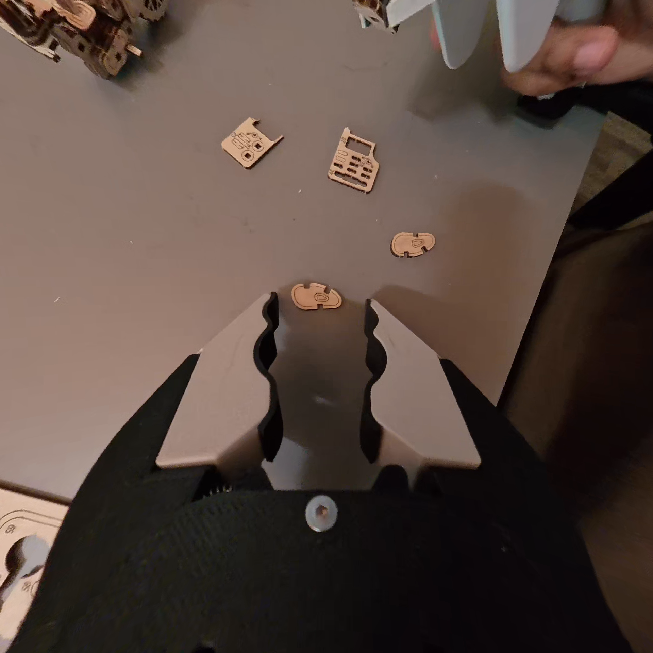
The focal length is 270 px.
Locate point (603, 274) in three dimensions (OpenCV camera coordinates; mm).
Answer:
(185, -35, 183)

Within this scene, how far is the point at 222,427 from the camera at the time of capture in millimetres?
70

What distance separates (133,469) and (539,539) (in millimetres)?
83

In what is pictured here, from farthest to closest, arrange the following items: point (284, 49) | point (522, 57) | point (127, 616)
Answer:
point (284, 49) → point (522, 57) → point (127, 616)

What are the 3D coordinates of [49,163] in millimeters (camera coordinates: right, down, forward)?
(-153, -90, 151)

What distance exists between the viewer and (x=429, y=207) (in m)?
0.18

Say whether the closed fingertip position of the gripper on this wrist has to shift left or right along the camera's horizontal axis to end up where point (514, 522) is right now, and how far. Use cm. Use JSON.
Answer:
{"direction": "right", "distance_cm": 3.6}

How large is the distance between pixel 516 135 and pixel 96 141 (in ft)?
0.88

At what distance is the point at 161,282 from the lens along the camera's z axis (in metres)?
0.15

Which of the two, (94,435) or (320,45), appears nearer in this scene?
(94,435)

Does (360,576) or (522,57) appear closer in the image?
(360,576)

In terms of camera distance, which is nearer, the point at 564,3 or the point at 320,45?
the point at 564,3

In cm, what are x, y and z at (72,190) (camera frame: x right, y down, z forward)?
(-13.9, -7.5, 15.0)

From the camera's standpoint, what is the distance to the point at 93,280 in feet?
0.48

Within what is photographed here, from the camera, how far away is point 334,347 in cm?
15.6

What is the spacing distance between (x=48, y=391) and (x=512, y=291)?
0.27m

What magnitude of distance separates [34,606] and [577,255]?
29.1cm

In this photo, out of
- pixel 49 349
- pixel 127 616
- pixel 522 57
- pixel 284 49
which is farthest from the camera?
pixel 284 49

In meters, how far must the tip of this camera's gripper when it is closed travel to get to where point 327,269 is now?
0.02

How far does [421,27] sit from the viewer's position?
196mm

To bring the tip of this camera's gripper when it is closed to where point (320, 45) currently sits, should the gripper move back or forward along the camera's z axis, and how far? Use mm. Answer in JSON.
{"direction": "forward", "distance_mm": 31}

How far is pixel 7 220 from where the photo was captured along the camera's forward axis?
0.14 metres

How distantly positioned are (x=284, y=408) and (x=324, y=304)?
0.06m

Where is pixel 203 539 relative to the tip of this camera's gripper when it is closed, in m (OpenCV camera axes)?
(-0.021, 0.051, -0.106)

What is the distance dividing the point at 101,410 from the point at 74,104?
0.17 meters

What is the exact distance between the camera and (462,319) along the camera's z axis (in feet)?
0.55

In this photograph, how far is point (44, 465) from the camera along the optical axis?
131 mm
